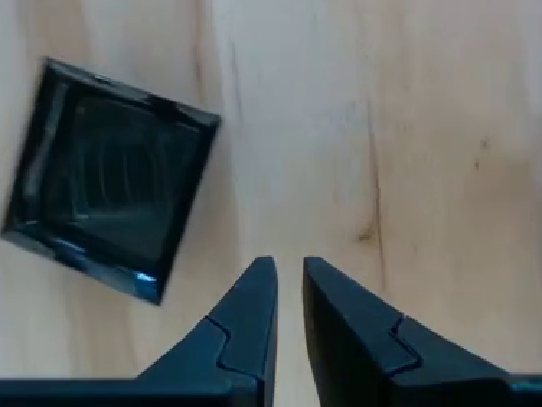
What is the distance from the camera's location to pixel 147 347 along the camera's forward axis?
16.4cm

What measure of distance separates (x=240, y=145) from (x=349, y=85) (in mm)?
39

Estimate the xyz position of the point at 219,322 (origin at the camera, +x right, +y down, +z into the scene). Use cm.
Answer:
(-0.8, 1.9, 7.3)

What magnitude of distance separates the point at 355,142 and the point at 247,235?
0.149ft

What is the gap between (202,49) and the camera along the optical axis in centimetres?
15.2

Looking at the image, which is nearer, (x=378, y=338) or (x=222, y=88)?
(x=378, y=338)

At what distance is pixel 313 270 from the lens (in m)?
0.098

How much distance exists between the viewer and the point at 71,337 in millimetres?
169

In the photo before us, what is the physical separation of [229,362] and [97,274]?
0.377ft

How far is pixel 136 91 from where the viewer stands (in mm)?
155

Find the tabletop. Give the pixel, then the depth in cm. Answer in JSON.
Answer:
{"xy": [487, 117], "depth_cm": 13.8}

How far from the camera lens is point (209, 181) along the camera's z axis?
155 millimetres

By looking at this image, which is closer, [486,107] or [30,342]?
[486,107]

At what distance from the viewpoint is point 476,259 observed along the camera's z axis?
14.2cm

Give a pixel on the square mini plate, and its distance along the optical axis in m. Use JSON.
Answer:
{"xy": [108, 181], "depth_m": 0.159}

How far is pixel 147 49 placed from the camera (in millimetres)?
155

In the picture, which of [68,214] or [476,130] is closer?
[476,130]

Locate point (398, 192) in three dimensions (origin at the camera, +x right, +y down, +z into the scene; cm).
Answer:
(3.9, -0.3, 14.4)
